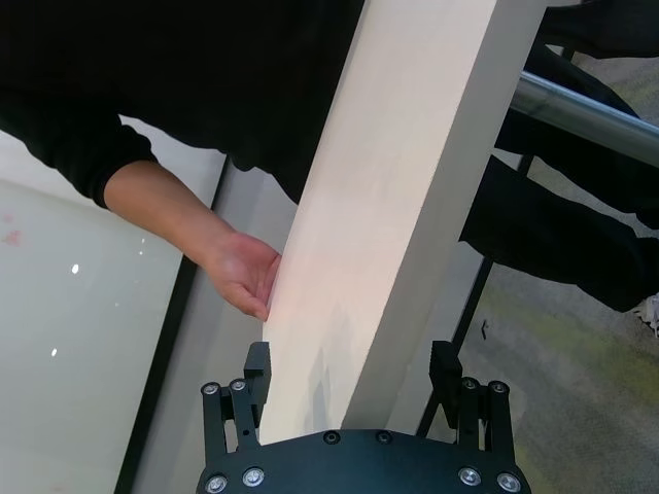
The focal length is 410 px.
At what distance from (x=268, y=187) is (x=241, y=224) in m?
0.150

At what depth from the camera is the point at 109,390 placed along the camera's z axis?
1.370m

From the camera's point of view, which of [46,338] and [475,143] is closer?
[475,143]

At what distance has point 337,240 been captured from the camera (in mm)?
254

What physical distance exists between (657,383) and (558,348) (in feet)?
0.860

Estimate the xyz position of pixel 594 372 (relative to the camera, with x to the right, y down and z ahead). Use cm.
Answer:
(61.6, 27.6, 91.4)

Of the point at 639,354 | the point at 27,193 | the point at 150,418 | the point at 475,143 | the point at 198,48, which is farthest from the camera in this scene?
the point at 150,418

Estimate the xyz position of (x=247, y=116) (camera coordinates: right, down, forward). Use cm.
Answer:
(-10.6, -18.5, 55.6)

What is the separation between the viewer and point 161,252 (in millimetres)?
1307

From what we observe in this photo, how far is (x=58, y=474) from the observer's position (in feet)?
4.607

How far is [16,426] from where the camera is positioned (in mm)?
1351

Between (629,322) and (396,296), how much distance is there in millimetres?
968

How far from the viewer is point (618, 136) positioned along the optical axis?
314 mm

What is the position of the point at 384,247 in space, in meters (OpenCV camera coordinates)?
(0.025, -0.002, 0.172)

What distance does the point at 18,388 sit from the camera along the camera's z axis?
4.355ft

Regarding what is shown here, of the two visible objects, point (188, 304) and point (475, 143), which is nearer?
point (475, 143)

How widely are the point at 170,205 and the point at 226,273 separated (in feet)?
0.430

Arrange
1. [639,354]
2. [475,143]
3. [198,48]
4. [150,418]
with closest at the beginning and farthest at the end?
[475,143] → [198,48] → [639,354] → [150,418]

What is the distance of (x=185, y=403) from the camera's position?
1.415 m

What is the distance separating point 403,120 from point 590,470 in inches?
39.24

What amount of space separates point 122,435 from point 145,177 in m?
1.234

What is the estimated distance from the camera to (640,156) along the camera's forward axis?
32.5cm

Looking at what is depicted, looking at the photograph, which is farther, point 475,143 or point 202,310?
point 202,310
